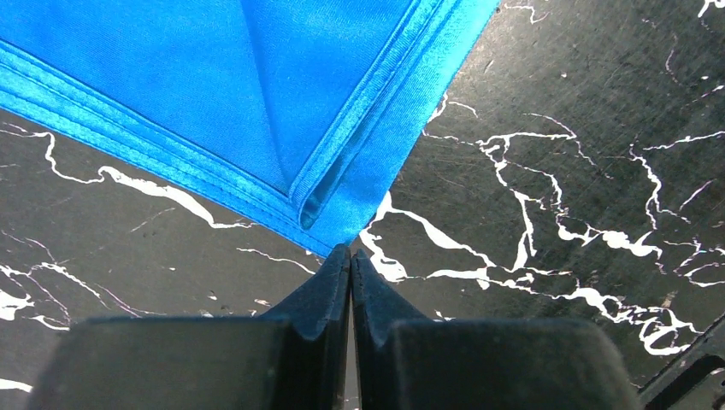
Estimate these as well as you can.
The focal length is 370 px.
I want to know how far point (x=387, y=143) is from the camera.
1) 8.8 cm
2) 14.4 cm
2
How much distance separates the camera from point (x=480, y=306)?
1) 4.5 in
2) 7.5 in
2
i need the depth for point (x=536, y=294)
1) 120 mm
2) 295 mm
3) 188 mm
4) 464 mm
3
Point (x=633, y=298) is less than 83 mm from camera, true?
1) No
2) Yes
1
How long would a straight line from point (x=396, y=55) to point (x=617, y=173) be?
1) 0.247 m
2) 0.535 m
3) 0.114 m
3
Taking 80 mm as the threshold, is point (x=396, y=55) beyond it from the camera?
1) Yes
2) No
1
